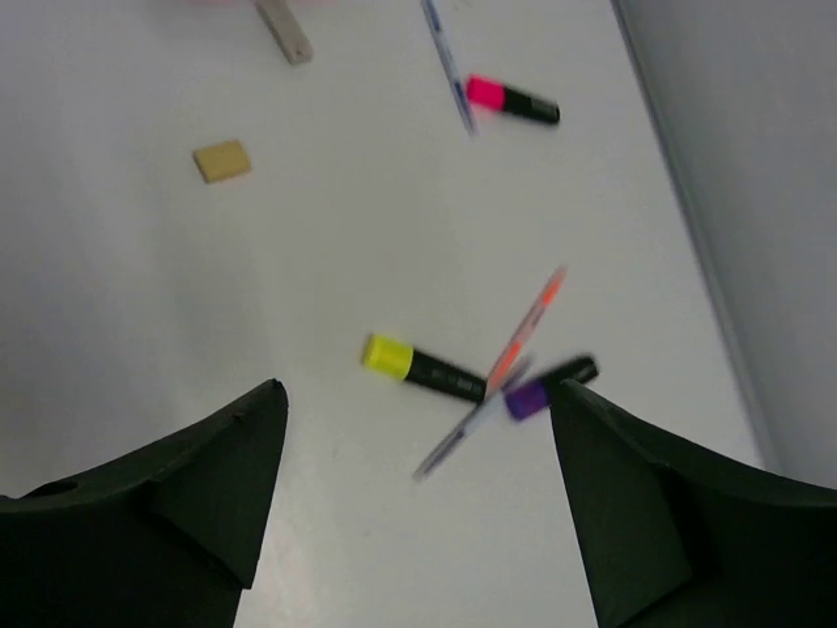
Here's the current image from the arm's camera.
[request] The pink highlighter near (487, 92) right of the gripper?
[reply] yes
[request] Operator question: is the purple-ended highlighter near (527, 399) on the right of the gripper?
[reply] yes
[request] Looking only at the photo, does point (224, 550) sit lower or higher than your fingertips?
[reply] lower
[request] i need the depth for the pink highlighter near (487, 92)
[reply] 48.0 centimeters
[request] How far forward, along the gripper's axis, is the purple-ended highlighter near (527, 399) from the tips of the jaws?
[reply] 15.4 centimeters
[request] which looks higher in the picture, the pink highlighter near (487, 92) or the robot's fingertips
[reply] the pink highlighter near (487, 92)
